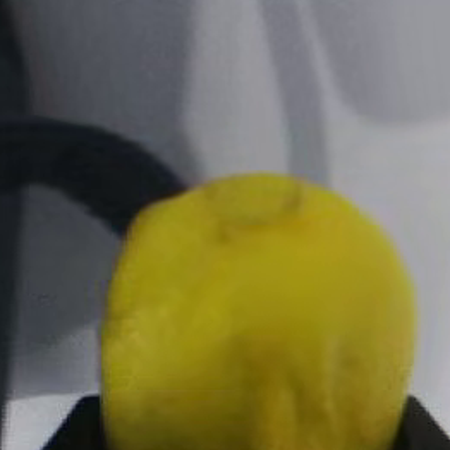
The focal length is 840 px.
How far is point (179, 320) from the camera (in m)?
0.103
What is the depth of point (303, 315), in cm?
10.4
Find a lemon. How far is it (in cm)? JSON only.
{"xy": [258, 332], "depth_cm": 10.3}
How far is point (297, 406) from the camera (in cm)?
10.2
